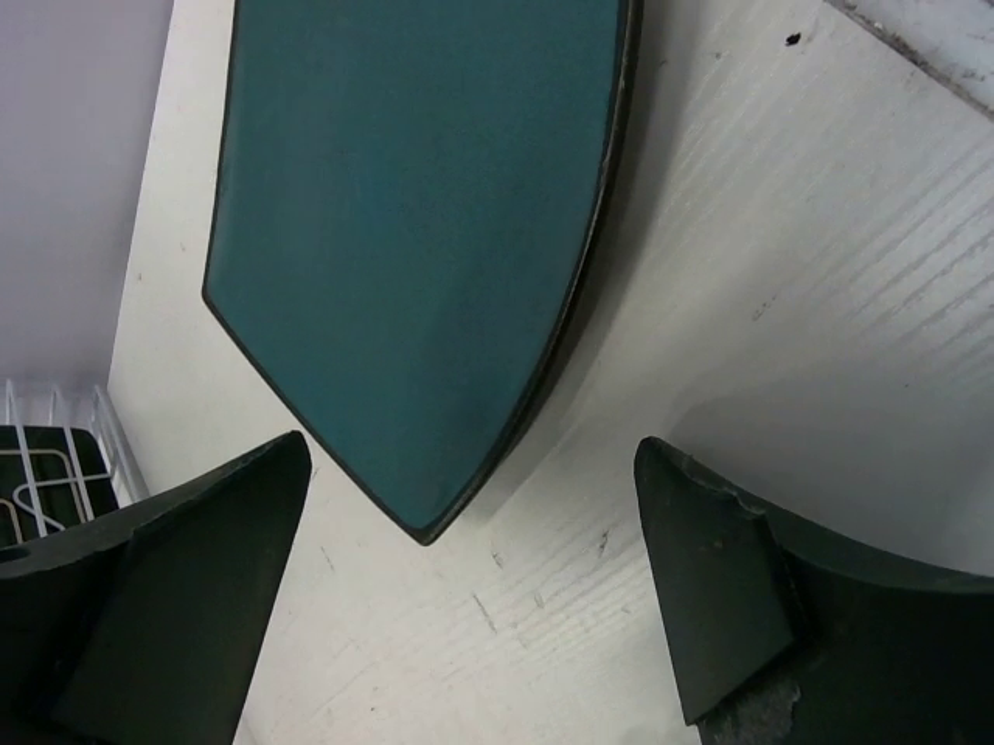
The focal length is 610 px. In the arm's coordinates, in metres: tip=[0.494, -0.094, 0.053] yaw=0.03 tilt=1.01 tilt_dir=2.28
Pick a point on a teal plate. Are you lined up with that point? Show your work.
Teal plate: at (420, 151)
Spot straight below the gripper: (518, 437)
Gap right in the image ≈ -0.040 m
Gap up in the image ≈ 0.077 m
Image right, in the arm's axes = (cos(yaw), sin(yaw)) = (cos(0.03), sin(0.03)) = (1.000, 0.030)
Image up, in the arm's axes = (-sin(yaw), cos(yaw)) = (-0.030, 1.000)
Move = gap right × image right + gap up × image up = -0.040 × (1.000, 0.030) + 0.077 × (-0.030, 1.000) = (-0.042, 0.076) m
Goal = tip + move = (0.494, -0.094) + (-0.042, 0.076) = (0.452, -0.018) m
Distance to move = √((-0.042)² + 0.076²) = 0.087 m
Lined up (within 0.02 m)? 0.087 ≥ 0.02, so no
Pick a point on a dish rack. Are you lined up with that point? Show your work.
Dish rack: at (67, 464)
Spot straight below the gripper: (518, 437)
Gap right in the image ≈ -0.431 m
Gap up in the image ≈ -0.099 m
Image right, in the arm's axes = (cos(yaw), sin(yaw)) = (cos(0.03), sin(0.03)) = (1.000, 0.030)
Image up, in the arm's axes = (-sin(yaw), cos(yaw)) = (-0.030, 1.000)
Move = gap right × image right + gap up × image up = -0.431 × (1.000, 0.030) + (-0.099) × (-0.030, 1.000) = (-0.428, -0.112) m
Goal = tip + move = (0.494, -0.094) + (-0.428, -0.112) = (0.066, -0.206) m
Distance to move = √((-0.428)² + (-0.112)²) = 0.442 m
Lined up (within 0.02 m)? 0.442 ≥ 0.02, so no
